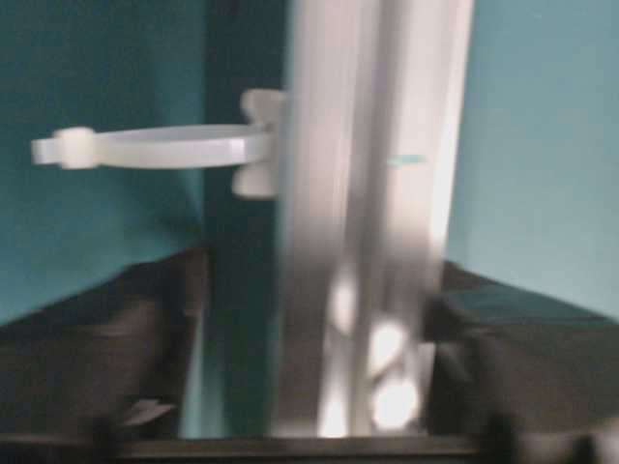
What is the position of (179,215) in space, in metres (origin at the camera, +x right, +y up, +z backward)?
(-0.032, 0.004, -0.165)

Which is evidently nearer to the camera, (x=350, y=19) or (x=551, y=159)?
(x=350, y=19)

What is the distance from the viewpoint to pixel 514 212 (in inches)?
6.76

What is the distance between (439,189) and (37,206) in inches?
4.10

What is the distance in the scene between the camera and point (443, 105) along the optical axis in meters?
0.099

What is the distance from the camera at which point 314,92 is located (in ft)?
0.353

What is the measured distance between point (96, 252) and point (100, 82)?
0.149 ft

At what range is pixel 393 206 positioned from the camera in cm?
11.8

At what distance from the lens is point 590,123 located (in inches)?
6.52

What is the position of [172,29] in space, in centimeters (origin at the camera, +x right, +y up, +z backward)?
(-3.1, 4.9, -15.2)

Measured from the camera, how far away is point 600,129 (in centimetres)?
16.6

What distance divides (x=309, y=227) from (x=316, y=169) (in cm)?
1.1

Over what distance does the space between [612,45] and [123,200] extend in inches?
5.30

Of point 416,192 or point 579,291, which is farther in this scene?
point 579,291

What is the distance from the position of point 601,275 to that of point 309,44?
0.125m

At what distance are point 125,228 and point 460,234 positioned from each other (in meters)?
0.092

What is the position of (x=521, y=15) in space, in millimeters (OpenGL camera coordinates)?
(58, 55, -159)

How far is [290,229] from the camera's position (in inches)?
4.45

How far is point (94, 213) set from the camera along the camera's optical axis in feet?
0.527

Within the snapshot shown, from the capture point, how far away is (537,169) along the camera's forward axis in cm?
16.9

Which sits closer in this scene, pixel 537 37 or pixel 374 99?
pixel 374 99
